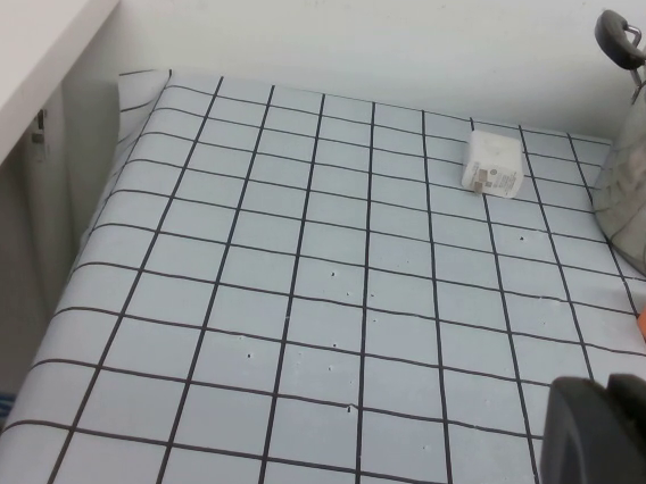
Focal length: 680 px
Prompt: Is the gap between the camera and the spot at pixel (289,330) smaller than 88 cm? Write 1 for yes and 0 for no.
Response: 1

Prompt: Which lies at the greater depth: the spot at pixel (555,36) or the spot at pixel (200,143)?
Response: spot at pixel (555,36)

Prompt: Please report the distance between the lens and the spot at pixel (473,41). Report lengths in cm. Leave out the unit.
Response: 64.9

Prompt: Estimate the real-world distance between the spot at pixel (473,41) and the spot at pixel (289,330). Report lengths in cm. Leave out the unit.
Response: 37.7

